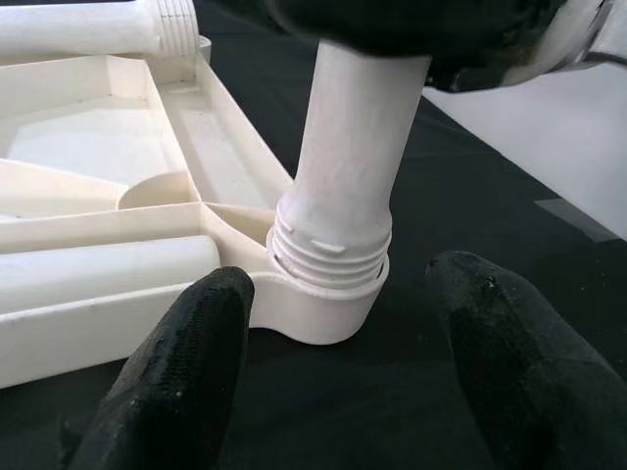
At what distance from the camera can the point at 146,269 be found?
0.16 metres

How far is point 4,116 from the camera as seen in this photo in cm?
27.8

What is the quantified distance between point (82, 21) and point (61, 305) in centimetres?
27.3

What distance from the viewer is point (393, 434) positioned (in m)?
0.15

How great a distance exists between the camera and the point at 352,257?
0.15 meters

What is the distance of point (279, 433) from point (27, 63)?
12.94 inches

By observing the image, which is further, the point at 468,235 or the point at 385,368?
the point at 468,235

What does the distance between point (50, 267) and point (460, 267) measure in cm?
14.9

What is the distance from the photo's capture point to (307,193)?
14.8cm

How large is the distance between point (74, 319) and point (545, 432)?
142 mm

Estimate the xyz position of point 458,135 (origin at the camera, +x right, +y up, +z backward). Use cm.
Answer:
(15.2, 10.6, -41.8)

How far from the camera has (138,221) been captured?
0.18m

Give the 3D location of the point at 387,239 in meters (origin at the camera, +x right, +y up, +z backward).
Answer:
(0.029, -0.001, -0.164)

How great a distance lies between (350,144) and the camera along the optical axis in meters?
0.13

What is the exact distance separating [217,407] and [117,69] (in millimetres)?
340

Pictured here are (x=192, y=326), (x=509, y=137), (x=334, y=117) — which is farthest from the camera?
(x=509, y=137)

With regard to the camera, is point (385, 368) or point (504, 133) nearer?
point (385, 368)

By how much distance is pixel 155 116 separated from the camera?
310mm

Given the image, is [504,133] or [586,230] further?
[504,133]

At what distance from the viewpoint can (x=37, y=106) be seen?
0.965 ft

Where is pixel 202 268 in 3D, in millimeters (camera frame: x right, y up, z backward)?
(-49, -14, -170)

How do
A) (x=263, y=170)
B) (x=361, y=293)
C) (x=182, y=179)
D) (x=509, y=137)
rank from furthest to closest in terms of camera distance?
(x=509, y=137), (x=263, y=170), (x=182, y=179), (x=361, y=293)

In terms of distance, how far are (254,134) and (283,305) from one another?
139mm
